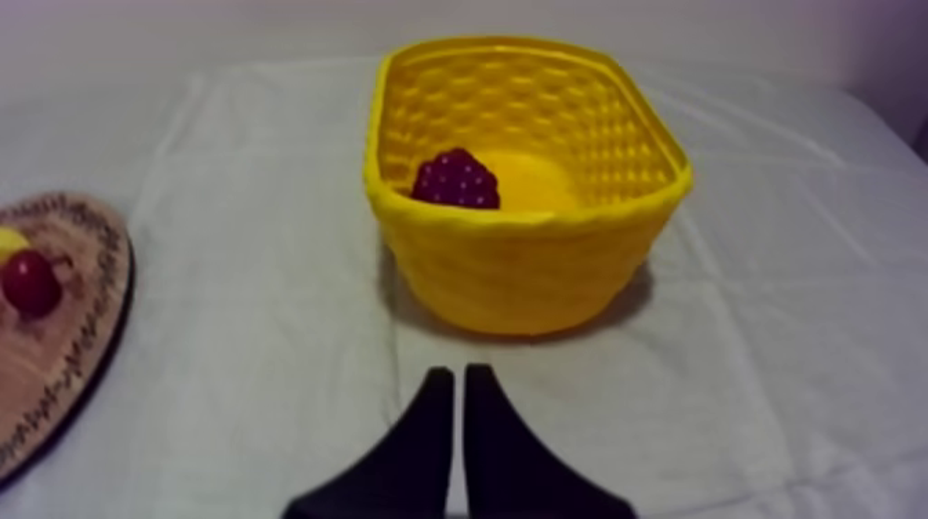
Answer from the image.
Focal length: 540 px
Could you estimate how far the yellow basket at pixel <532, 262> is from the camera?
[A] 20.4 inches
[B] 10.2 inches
B

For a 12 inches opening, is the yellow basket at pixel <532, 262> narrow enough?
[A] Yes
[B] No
A

